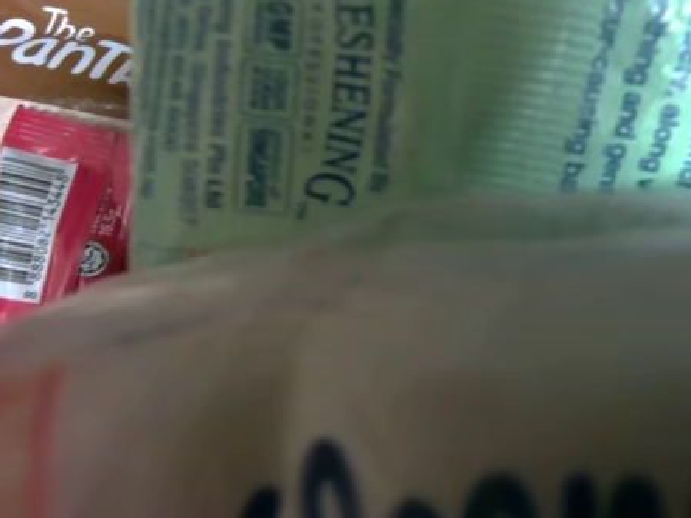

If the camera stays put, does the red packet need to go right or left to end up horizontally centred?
right
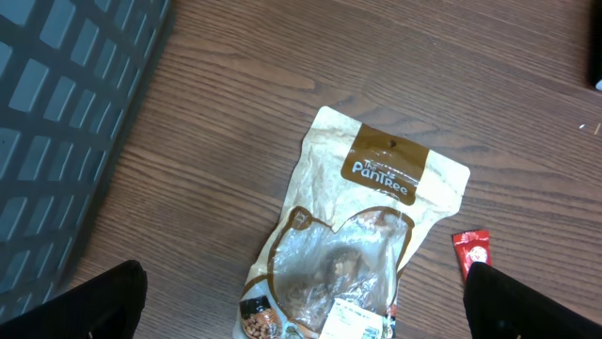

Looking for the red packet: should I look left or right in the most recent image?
right
